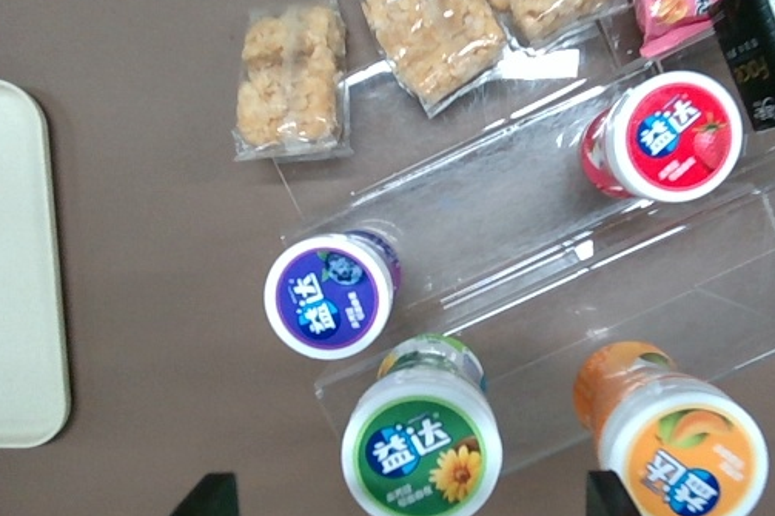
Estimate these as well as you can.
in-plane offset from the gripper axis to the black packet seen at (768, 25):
Right 15.3 cm, up 15.2 cm
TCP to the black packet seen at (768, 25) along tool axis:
13.7 cm
